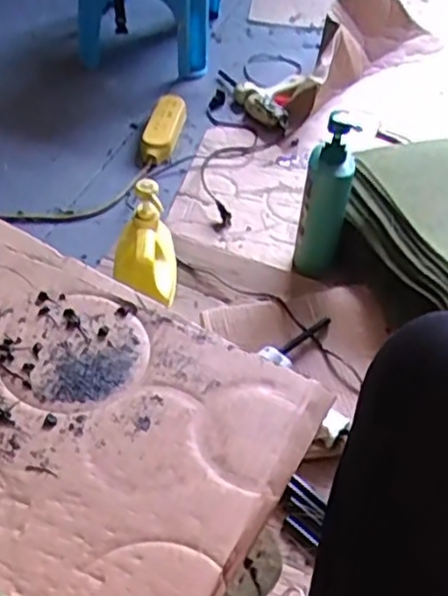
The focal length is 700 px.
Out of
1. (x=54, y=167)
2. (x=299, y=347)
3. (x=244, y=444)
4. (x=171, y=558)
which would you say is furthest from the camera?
(x=54, y=167)

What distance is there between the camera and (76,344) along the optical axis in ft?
1.764

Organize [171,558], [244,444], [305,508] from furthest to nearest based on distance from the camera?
[305,508], [244,444], [171,558]

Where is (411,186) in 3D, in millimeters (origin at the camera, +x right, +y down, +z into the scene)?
(266, -156, 1028)

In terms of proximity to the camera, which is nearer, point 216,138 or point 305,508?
point 305,508

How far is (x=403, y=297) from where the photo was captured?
971 millimetres

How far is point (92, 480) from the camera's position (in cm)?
45.8

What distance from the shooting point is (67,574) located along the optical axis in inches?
16.28

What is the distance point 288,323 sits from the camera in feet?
3.331

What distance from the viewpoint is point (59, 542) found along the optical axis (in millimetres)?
427

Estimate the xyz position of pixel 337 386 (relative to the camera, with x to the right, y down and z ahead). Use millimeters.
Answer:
(154, 121, 945)

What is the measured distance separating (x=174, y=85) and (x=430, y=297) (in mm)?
786

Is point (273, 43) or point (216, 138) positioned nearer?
point (216, 138)

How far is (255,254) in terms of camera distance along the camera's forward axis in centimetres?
114.2

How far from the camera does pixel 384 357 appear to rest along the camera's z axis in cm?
47.1

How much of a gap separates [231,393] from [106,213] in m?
0.712

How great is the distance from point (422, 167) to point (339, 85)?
0.554 m

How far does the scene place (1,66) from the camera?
1537 mm

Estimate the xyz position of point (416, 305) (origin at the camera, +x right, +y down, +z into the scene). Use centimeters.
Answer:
(25.6, 1.1, 94.9)

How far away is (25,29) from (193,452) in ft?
4.591

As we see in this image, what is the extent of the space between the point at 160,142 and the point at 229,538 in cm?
97.1

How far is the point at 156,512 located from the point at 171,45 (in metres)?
1.231

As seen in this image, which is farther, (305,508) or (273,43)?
(273,43)
